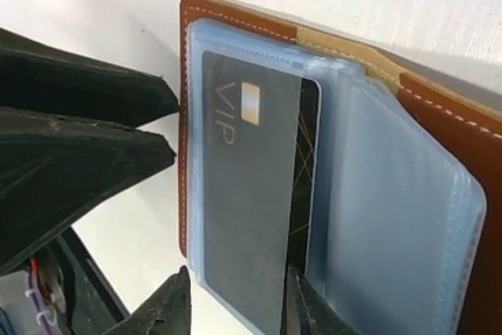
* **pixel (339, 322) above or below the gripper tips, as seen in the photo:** below
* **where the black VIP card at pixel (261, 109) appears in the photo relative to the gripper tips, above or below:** above
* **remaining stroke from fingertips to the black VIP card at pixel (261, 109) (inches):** 1.4
